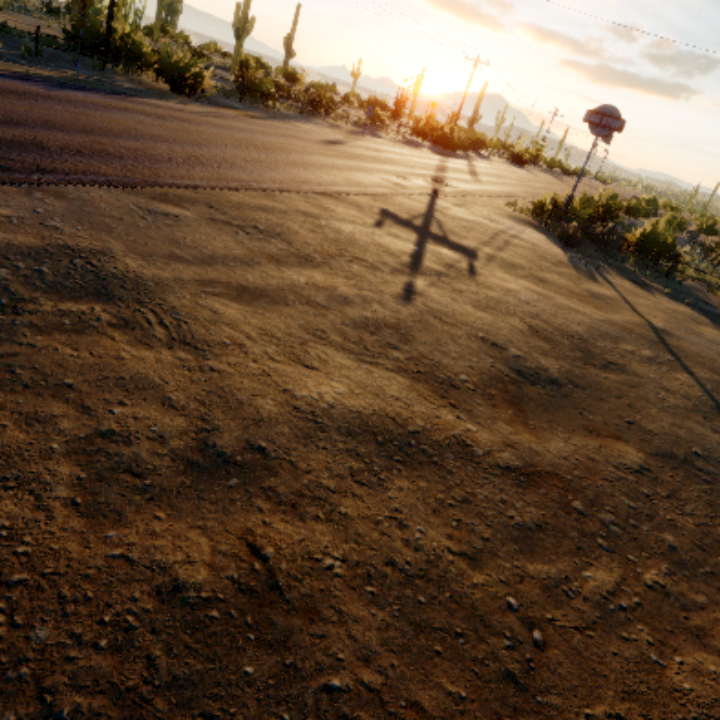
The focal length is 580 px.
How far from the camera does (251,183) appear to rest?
11.9 metres

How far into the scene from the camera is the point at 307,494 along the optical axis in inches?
162

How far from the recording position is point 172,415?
4343 millimetres

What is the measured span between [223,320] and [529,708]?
4.34 m

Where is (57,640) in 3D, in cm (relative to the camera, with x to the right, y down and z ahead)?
(-133, 124, 265)

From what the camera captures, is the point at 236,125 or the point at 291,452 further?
the point at 236,125

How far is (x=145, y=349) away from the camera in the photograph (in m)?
5.08

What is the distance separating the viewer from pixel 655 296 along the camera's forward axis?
53.2 feet

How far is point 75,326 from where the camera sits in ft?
16.7

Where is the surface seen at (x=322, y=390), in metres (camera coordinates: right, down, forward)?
(-0.33, 0.28, 5.38)

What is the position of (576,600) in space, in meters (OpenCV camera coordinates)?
(1.58, 1.74, 4.12)

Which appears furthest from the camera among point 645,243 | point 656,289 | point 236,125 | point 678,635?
point 645,243

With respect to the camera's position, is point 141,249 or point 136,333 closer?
point 136,333

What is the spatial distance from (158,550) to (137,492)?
1.61 feet

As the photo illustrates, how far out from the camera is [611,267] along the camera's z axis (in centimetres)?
1849

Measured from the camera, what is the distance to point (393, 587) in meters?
3.64

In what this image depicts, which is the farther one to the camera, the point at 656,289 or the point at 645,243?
the point at 645,243

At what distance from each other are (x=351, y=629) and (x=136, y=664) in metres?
1.13

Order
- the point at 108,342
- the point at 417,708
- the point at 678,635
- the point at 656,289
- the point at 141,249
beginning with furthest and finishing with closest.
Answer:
1. the point at 656,289
2. the point at 141,249
3. the point at 108,342
4. the point at 678,635
5. the point at 417,708

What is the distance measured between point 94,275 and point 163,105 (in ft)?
49.4

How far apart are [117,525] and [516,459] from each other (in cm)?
369

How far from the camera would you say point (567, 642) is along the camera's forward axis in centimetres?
373

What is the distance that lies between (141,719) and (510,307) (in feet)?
28.5
